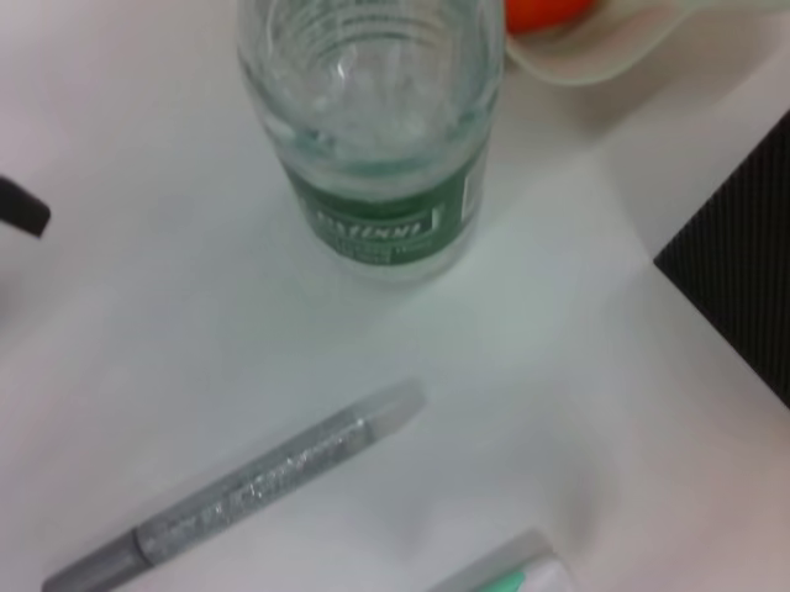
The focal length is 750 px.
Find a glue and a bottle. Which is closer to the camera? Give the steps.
Glue: pixel (248, 495), depth ≈ 23.2 cm
Bottle: pixel (372, 123), depth ≈ 15.6 cm
Depths: 15.6 < 23.2
Closer: bottle
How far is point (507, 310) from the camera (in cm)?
25.6
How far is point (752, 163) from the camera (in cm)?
18.4
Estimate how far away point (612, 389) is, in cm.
24.8
